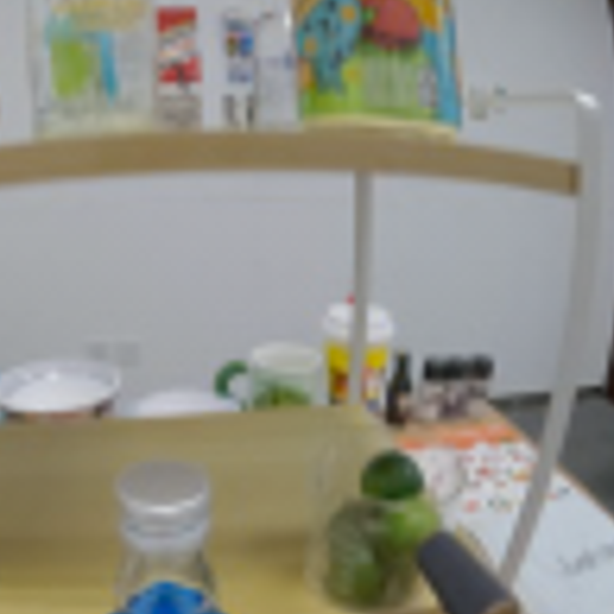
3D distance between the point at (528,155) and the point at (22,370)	24.3 inches
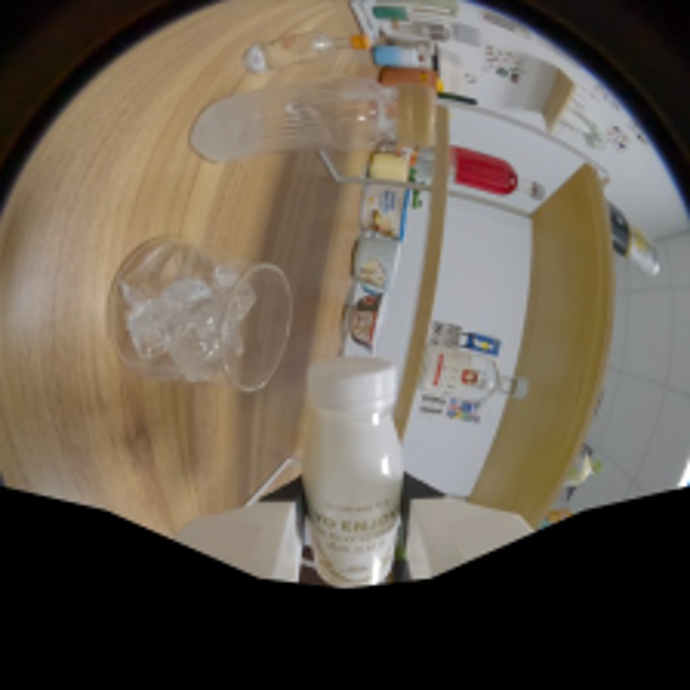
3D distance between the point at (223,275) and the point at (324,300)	14.2 inches
